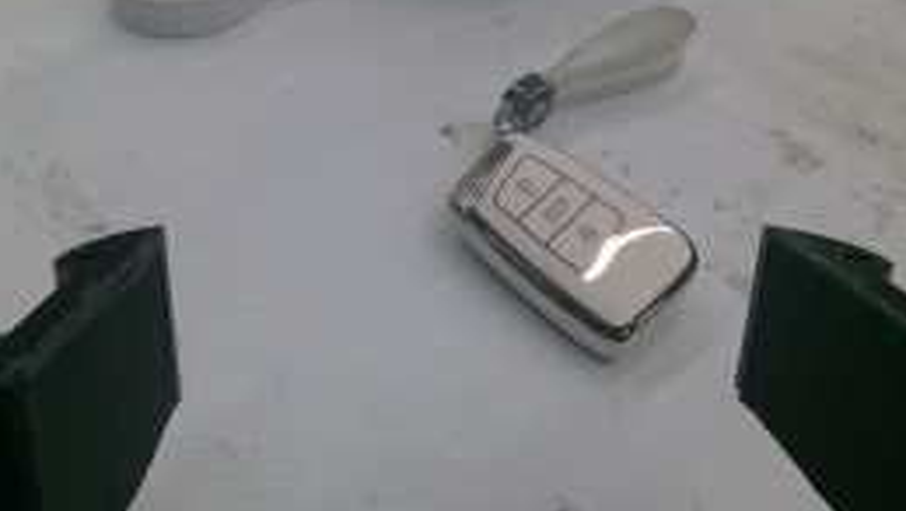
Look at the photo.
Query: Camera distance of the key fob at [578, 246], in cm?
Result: 19.7 centimeters
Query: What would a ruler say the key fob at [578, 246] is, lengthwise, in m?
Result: 0.064 meters
